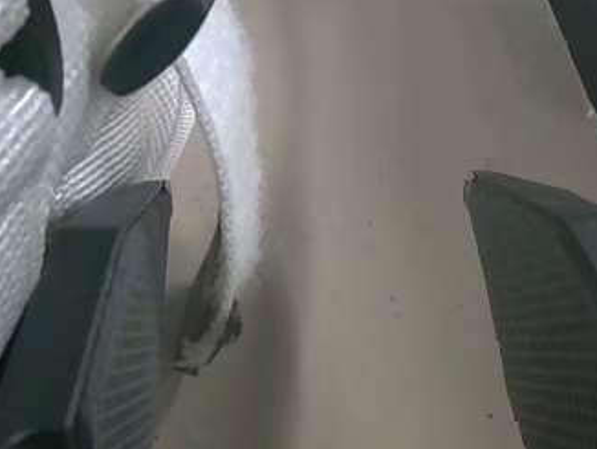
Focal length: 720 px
Of point (379, 437) and point (524, 127), which lies nearer to the camera?
(A) point (524, 127)
(B) point (379, 437)
B
Does the camera see point (114, 129) from a shorter distance than point (418, 448)?
(A) Yes
(B) No
A
What is the depth value of point (394, 94)?
(A) 11.5 centimetres
(B) 17.6 centimetres
B
